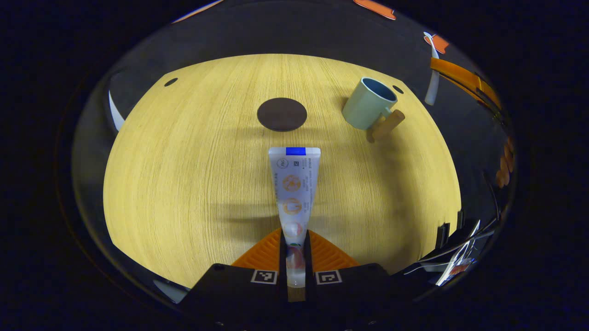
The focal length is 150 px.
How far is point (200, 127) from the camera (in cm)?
23.4
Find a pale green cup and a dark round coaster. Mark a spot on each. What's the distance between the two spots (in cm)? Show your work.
Pale green cup: at (368, 107), depth: about 21.4 cm
Dark round coaster: at (282, 114), depth: about 25.7 cm
Difference in the image plane: about 15.1 cm
Depth difference = 25.7 - 21.4 = 4.3 cm
Straight-line distance = sqrt(difference in the image plane^2 + depth difference^2) = sqrt(15.1^2 + 4.3^2) = 15.7 cm
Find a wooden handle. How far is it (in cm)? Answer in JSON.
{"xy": [386, 124], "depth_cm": 20.5}
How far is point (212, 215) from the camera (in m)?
0.179
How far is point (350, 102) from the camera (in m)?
0.240
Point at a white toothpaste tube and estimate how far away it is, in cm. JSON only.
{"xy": [295, 184], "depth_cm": 10.2}
